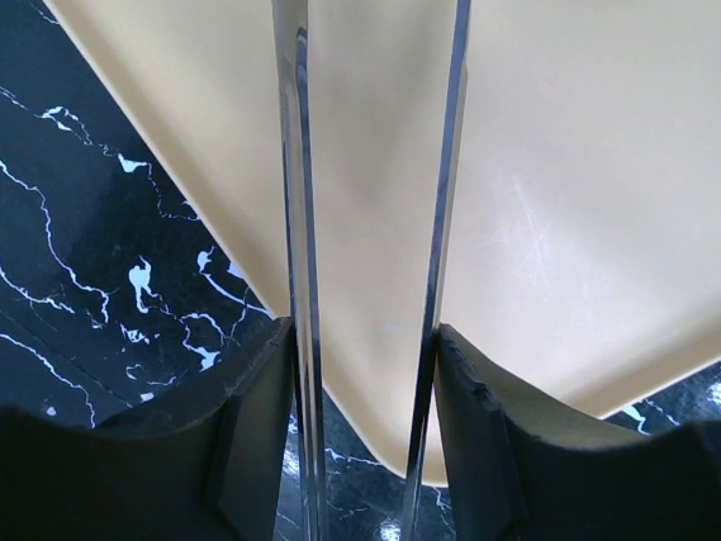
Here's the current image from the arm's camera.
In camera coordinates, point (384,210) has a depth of 0.187 m.
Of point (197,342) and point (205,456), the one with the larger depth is point (197,342).
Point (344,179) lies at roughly 0.185 m from the camera.
